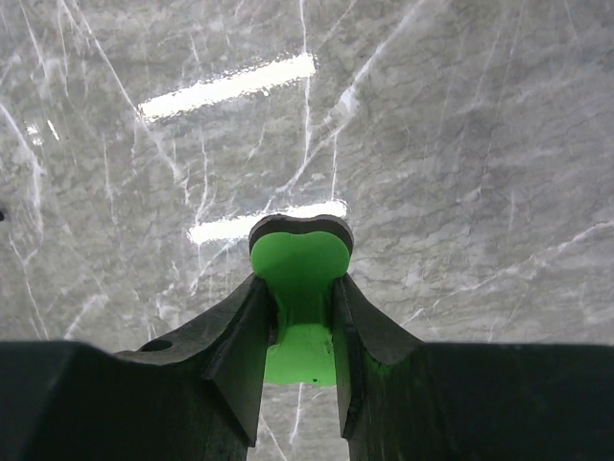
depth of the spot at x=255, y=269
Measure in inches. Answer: 5.0 in
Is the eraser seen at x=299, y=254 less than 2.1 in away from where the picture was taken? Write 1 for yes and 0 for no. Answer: 0
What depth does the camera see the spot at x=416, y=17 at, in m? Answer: 0.217 m
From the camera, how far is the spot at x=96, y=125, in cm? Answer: 28.6 cm
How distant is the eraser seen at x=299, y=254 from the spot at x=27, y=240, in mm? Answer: 349 mm
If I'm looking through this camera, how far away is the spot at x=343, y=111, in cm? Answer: 24.7 cm
